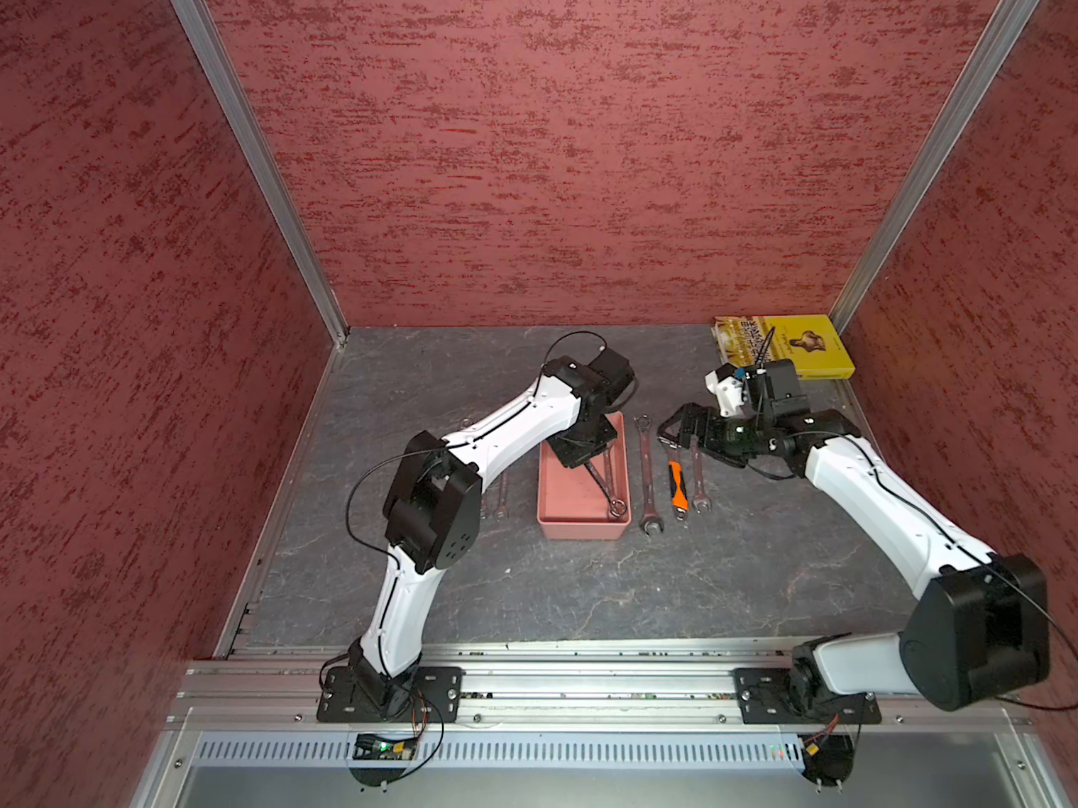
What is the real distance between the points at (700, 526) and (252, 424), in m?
0.838
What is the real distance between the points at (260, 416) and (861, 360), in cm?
125.6
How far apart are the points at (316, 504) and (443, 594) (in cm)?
30.5
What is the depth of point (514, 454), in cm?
59.0
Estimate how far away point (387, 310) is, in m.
1.227
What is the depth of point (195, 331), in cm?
78.3
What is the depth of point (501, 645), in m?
0.815
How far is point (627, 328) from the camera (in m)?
1.242
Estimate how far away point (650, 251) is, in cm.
109.6
